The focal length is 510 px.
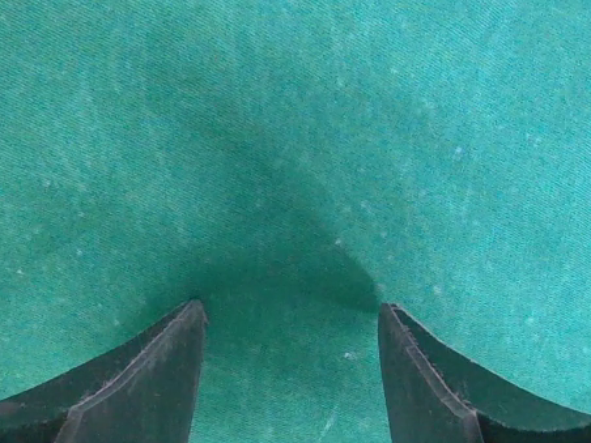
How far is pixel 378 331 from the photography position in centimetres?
15.1

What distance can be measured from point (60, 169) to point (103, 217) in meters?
0.017

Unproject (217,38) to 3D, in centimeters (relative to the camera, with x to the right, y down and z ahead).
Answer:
(-2.1, -4.9, 14.0)

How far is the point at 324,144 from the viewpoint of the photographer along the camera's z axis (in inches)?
5.81

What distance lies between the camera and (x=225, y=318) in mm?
154

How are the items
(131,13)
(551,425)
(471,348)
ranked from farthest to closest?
(471,348) > (131,13) > (551,425)

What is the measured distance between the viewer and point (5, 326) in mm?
148

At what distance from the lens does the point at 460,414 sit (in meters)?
0.069

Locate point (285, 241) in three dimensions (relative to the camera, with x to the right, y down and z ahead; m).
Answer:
(-0.003, 0.006, 0.152)

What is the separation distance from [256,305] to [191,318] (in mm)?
24

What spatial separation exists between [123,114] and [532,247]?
12.8cm

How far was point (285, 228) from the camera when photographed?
15.1 centimetres

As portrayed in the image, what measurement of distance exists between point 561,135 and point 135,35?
0.125 m

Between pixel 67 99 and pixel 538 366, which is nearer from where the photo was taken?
pixel 67 99

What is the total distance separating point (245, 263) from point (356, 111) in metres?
0.054

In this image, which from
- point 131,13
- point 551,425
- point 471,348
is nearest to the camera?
point 551,425

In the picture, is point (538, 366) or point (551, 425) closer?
point (551, 425)

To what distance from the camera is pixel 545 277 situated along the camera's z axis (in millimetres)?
160

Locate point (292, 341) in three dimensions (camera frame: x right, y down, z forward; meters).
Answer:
(-0.001, 0.037, 0.157)

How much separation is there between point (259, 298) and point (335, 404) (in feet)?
0.143

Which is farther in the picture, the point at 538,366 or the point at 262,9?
the point at 538,366

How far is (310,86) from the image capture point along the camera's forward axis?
0.145m

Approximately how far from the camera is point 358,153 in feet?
0.488
